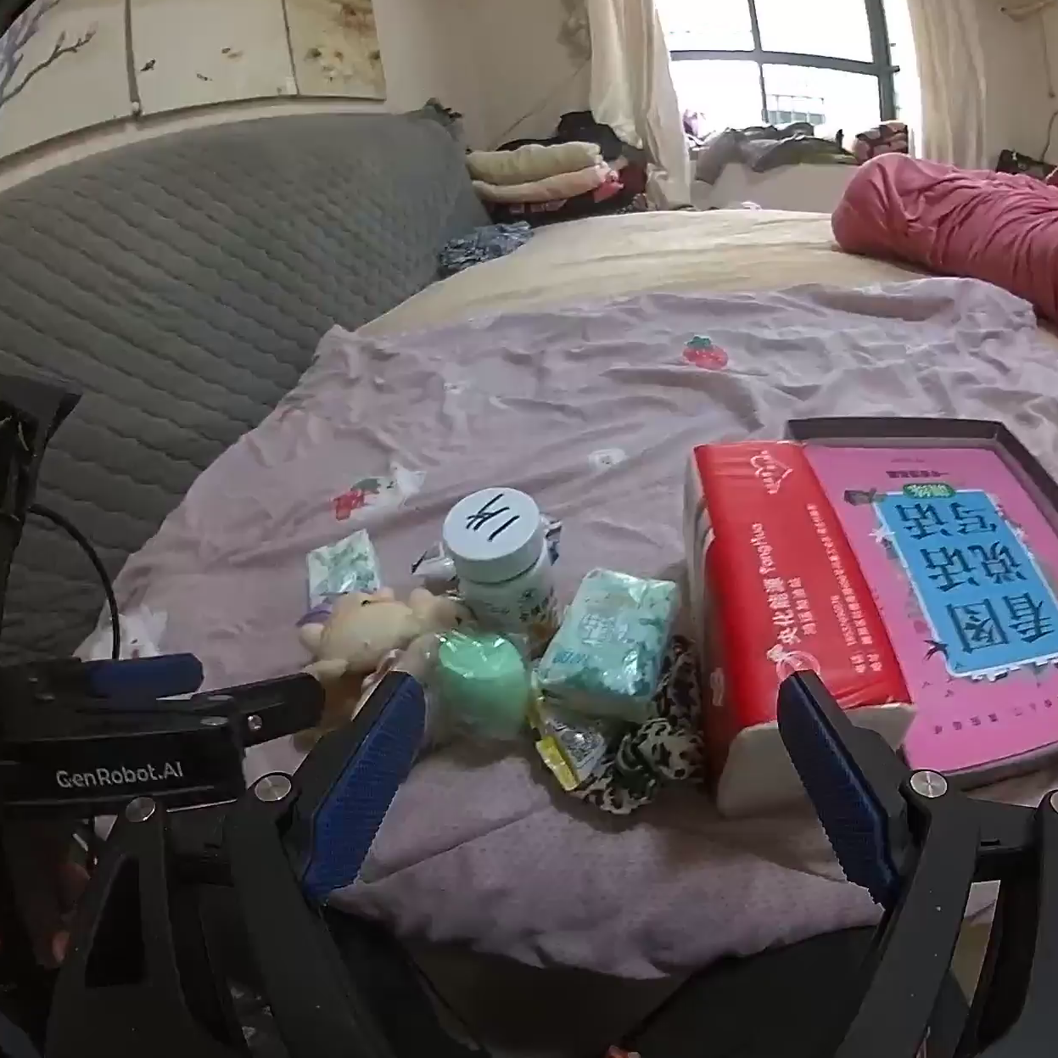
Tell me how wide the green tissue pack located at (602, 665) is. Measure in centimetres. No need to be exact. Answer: The green tissue pack located at (602, 665): about 5 centimetres.
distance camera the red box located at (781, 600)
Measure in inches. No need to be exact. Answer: The camera is 8 inches from the red box located at (781, 600).
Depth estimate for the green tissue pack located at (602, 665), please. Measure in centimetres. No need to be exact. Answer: 23 centimetres from the camera.
